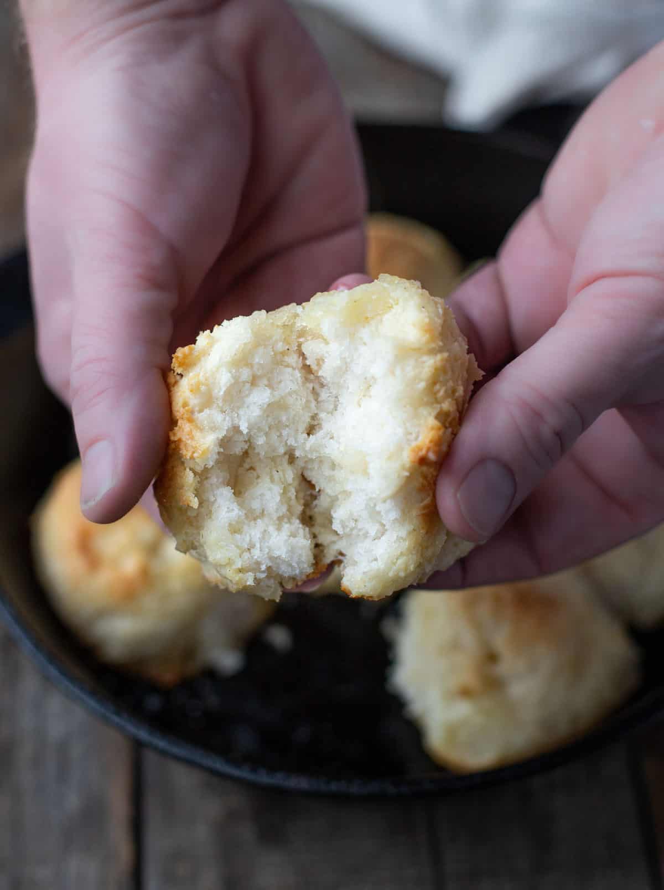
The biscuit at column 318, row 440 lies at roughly 28.5 centimetres from the camera.
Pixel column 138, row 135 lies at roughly 32.5 centimetres from the camera.
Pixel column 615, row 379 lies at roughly 26.4 centimetres from the camera.
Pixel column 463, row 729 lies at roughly 40.2 centimetres from the camera.
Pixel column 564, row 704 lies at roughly 40.1 centimetres from the camera.
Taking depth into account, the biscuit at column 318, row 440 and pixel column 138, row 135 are 9.4 centimetres apart.
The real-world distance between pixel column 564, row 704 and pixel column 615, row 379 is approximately 16.4 centimetres.
